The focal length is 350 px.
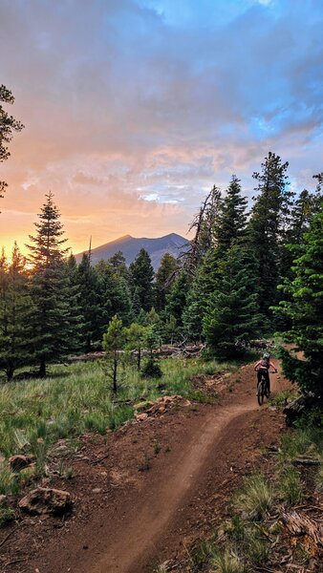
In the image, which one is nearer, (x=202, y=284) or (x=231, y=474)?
(x=231, y=474)

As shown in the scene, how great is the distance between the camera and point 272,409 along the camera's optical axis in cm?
1216

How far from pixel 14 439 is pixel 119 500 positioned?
3.98 m

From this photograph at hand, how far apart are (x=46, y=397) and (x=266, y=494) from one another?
11.8m

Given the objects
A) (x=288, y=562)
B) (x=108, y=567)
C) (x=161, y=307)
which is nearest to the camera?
(x=288, y=562)

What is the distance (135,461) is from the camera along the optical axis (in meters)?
8.82

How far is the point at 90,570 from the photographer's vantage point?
17.9 ft

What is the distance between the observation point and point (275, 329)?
129ft

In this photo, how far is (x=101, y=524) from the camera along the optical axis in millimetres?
6578

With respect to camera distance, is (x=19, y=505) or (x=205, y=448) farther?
(x=205, y=448)

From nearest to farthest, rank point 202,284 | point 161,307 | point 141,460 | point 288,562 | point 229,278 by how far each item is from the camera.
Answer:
point 288,562 < point 141,460 < point 229,278 < point 202,284 < point 161,307

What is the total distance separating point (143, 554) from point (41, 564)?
1640 mm

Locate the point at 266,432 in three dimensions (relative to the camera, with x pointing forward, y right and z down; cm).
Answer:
(978, 295, 411)

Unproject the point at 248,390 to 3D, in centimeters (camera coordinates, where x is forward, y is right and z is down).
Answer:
(1583, 399, 473)

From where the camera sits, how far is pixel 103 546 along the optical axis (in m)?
6.02

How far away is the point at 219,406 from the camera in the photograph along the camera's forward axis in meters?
13.2

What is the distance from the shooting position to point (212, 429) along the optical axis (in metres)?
10.8

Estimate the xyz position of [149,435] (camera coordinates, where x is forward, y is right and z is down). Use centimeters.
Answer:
(1018, -35, 439)

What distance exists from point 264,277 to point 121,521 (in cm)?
3321

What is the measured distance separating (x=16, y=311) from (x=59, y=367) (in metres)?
9.07

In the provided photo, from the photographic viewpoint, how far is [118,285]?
4725cm

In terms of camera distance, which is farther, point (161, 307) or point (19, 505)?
point (161, 307)

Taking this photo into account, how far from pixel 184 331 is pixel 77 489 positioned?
29.3 m
